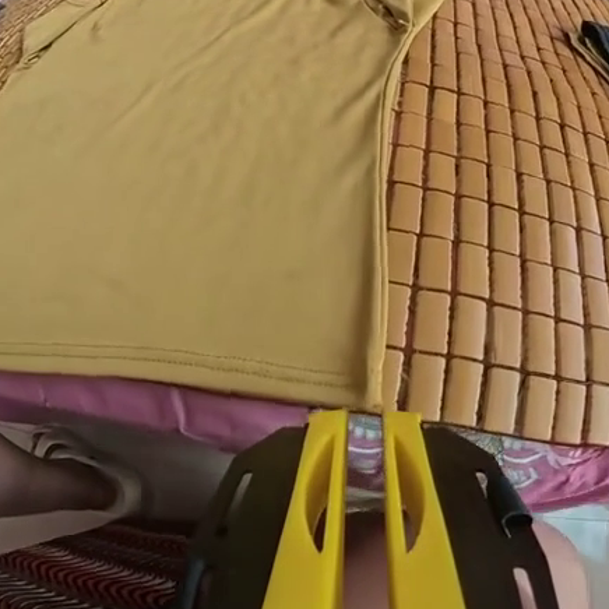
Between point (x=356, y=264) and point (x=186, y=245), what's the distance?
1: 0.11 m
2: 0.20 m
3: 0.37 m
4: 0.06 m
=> 1
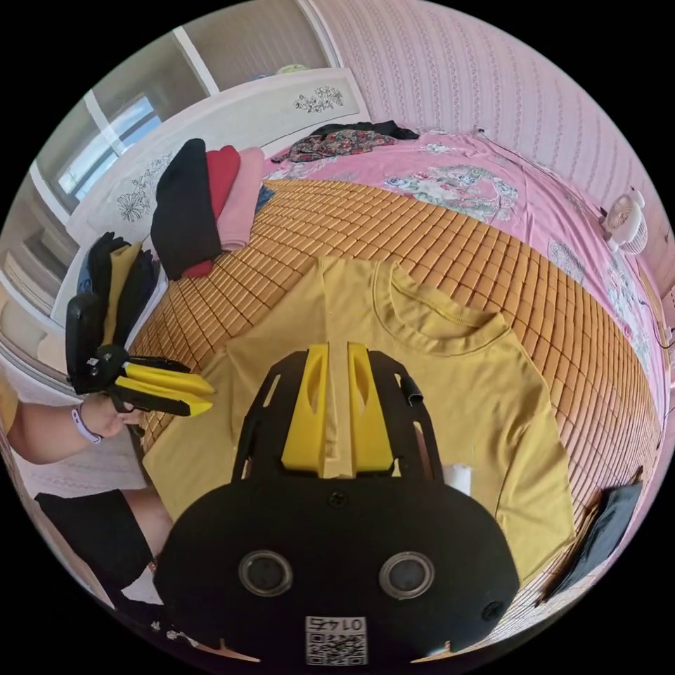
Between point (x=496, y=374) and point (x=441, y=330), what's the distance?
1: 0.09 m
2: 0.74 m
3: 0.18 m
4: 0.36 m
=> 1
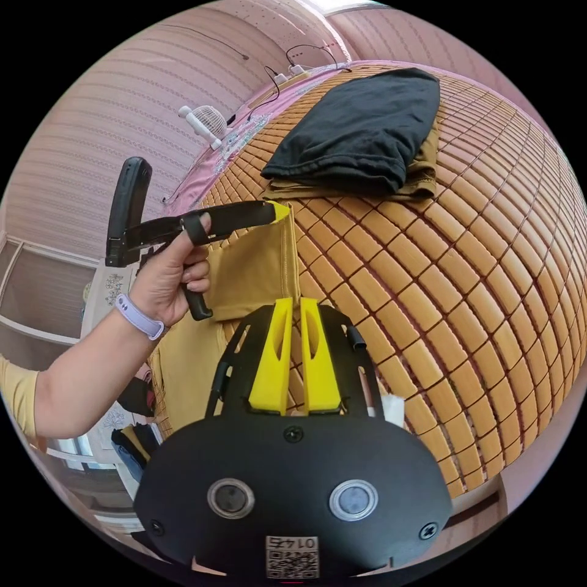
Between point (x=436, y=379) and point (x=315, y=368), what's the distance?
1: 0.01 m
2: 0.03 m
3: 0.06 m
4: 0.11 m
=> 4
